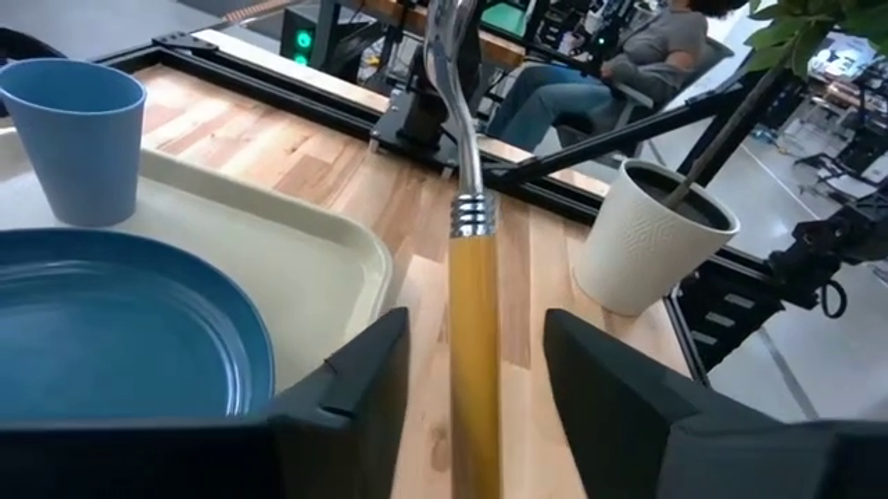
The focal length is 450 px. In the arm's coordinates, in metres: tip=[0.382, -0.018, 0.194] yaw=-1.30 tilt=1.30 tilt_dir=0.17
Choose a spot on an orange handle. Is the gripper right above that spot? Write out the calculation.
Orange handle: at (472, 348)
Where the gripper would land: below the image
Gap right in the image ~ -0.007 m
Gap up in the image ~ -0.011 m, after correcting for the viewing angle (in raw pixels, the point is above the landing spot)
Image right, in the arm's axes = (cos(yaw), sin(yaw)) = (cos(-1.30), sin(-1.30)) = (0.267, -0.964)
Image up, in the arm's axes = (-sin(yaw), cos(yaw)) = (0.964, 0.267)
Move = gap right * image right + gap up * image up = -0.007 * (0.267, -0.964) + (-0.011) * (0.964, 0.267) = (-0.012, 0.004) m
New position = tip + move = (0.382, -0.018) + (-0.012, 0.004) = (0.370, -0.014) m
Length of the move = sqrt((-0.012)**2 + 0.004**2) = 0.013 m
Lined up (within 0.02 m)? 0.013 < 0.02, so yes
